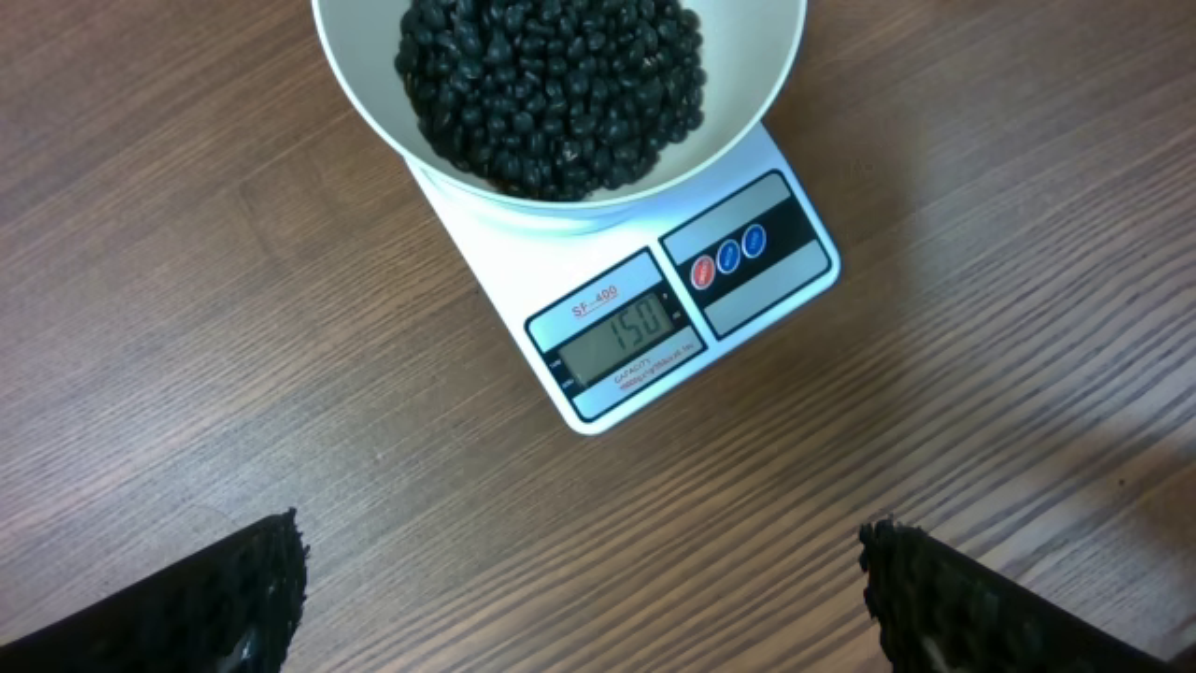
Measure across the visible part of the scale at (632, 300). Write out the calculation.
True size ≈ 15.0 cm
Edge pixels: (497, 308), (771, 140)
Size in the image = √((771 - 497)² + (308 - 140)²) = 321 px
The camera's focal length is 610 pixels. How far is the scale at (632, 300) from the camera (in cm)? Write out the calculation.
Depth = focal length · true size / size in the image = 610 · 15.0 / 321 = 28.5 cm
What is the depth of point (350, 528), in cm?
28.3
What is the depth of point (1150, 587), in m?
0.304
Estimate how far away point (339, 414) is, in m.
0.287
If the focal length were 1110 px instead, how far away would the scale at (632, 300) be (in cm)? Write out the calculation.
Depth = focal length · true size / size in the image = 1110 · 15.0 / 321 = 51.9 cm
